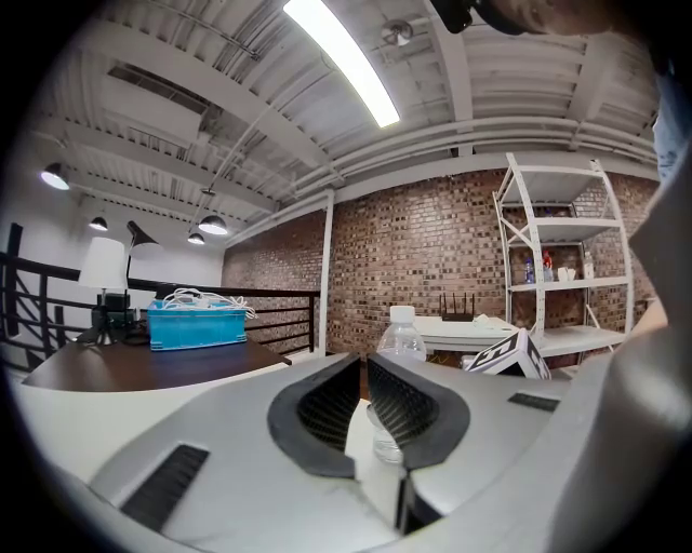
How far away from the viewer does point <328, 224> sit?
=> Approximately 2.21 m.
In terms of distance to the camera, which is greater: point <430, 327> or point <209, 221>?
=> The farther one is point <209, 221>.
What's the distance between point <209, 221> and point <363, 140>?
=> Estimated: 2.47 m.
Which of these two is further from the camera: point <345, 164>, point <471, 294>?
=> Point <345, 164> is the more distant one.
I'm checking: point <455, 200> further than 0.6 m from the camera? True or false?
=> true
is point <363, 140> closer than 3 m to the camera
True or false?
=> true
